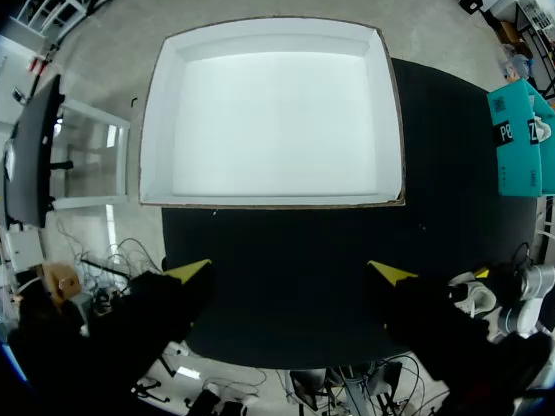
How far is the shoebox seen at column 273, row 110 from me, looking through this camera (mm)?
Its depth is about 340 millimeters.
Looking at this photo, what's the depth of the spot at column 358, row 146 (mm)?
The camera is 338 millimeters from the spot at column 358, row 146.
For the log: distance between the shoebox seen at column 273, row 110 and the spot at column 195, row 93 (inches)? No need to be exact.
Approximately 6 inches.
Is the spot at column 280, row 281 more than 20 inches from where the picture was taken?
no
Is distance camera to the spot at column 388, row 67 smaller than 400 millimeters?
yes
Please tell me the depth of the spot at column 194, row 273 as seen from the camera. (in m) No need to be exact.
Approximately 0.09 meters.
